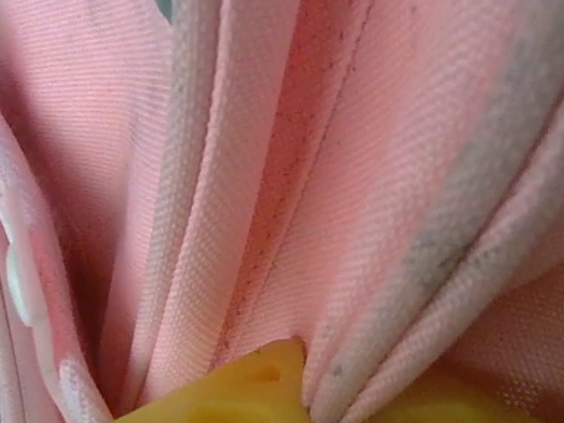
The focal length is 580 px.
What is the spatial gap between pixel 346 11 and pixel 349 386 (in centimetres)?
4.4

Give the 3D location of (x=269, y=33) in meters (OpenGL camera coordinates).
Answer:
(-0.001, 0.021, -0.068)

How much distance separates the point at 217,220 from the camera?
0.081 m

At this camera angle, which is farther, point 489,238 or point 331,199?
point 331,199

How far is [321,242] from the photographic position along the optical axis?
0.081 meters

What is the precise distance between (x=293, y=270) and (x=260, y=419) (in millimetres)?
22

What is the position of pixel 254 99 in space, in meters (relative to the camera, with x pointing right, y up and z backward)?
(-0.003, 0.014, -0.072)

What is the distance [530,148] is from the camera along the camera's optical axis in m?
0.051

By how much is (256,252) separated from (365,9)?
0.040 m

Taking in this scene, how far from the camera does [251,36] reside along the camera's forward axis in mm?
67

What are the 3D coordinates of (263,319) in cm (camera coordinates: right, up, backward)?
(-0.3, -1.7, -9.2)

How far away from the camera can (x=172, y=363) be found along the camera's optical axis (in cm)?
9.7

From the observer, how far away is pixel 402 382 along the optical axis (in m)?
0.065

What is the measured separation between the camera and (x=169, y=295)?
91 millimetres

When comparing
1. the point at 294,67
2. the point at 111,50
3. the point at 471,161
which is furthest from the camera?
the point at 111,50

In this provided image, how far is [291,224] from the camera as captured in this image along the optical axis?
84 mm

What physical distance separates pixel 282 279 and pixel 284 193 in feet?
0.045

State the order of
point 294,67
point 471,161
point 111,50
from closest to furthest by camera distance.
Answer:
point 471,161 → point 294,67 → point 111,50

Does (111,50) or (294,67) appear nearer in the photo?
(294,67)

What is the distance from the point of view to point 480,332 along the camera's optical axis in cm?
7.3

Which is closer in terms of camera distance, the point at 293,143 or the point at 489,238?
the point at 489,238

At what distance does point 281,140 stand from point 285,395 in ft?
0.108
